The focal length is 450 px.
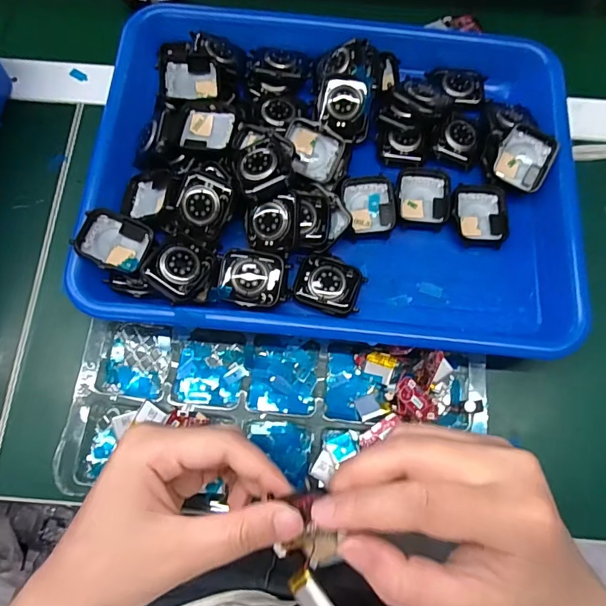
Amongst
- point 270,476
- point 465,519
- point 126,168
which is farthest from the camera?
point 126,168

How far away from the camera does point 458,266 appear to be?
12.37 inches

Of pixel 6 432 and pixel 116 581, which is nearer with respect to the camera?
pixel 116 581

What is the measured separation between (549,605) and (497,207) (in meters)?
0.236

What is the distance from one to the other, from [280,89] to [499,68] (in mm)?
175

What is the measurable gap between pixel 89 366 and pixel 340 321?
164 millimetres

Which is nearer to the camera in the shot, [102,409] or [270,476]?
[270,476]

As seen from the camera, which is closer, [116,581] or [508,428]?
[116,581]

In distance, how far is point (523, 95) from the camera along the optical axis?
35.4 cm

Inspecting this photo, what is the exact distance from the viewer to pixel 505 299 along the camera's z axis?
31.2 cm

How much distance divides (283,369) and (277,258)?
2.89 inches

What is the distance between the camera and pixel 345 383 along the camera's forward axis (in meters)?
0.306

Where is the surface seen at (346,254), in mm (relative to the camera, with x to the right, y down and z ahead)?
(30, -34, 314)

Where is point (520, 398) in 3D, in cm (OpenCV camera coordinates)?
(14.8, 6.5, 31.5)

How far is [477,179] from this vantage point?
337 mm

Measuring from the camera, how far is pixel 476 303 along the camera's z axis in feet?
1.015

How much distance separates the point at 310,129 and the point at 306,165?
0.081ft

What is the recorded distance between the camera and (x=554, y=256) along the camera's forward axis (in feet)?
1.009

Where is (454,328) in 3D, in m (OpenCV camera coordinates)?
(0.100, 0.017, 0.304)

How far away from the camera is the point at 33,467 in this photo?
0.299 m

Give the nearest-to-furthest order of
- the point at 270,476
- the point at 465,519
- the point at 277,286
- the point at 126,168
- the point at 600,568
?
the point at 465,519
the point at 270,476
the point at 277,286
the point at 126,168
the point at 600,568

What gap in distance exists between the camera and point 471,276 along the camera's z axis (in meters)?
0.314

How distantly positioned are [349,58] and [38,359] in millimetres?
308
